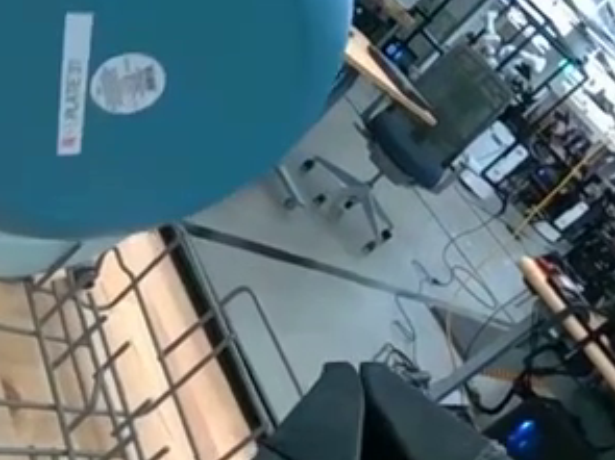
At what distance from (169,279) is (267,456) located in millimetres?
594

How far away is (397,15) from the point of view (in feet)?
11.604

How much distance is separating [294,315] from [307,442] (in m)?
2.492

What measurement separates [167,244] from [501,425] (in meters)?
2.212

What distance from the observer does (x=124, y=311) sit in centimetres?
57.9

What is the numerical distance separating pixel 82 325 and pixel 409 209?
393.5 centimetres

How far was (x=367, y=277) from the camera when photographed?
332.8 centimetres

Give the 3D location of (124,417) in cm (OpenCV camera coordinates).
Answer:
(-13.7, 14.0, 49.2)

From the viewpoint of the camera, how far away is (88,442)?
0.461 meters

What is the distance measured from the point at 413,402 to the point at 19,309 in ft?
1.561

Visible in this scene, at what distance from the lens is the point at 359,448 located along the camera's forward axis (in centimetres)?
7.6

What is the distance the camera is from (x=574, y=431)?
7.689 feet

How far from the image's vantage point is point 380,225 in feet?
12.253

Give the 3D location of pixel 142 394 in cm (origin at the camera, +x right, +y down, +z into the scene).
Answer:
(-13.2, 13.2, 52.9)

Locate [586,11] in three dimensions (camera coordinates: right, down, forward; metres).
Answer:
(1.974, -1.544, 4.941)

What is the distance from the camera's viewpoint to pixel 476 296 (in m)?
4.031

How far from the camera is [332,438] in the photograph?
75mm
